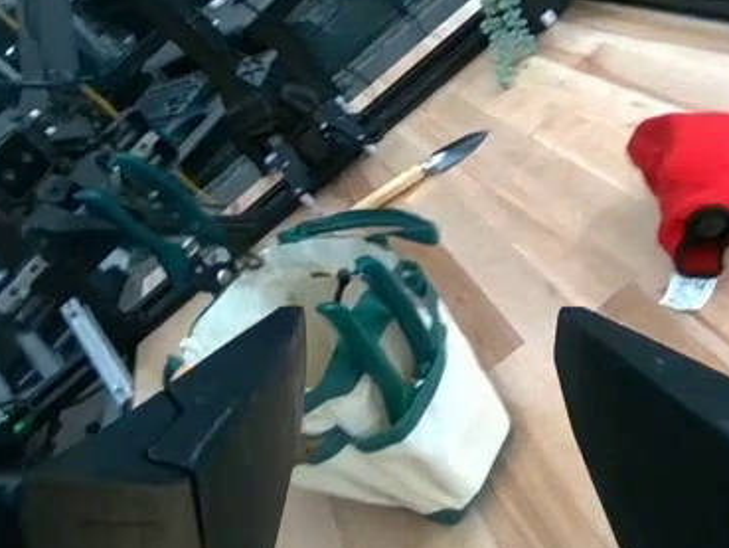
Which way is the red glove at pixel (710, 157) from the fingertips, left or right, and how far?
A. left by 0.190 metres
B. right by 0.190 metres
B

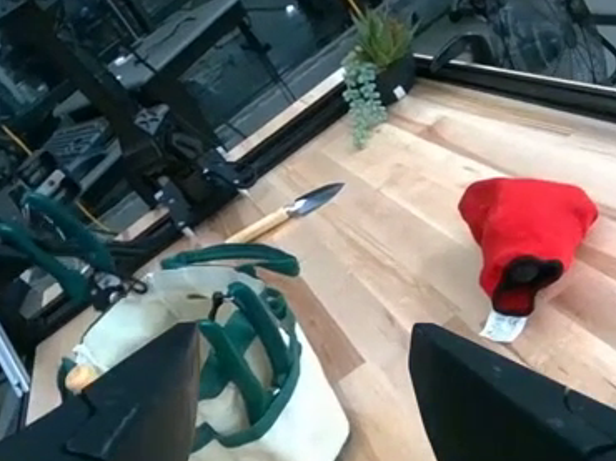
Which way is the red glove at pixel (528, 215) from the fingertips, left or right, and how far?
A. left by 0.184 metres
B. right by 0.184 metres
B

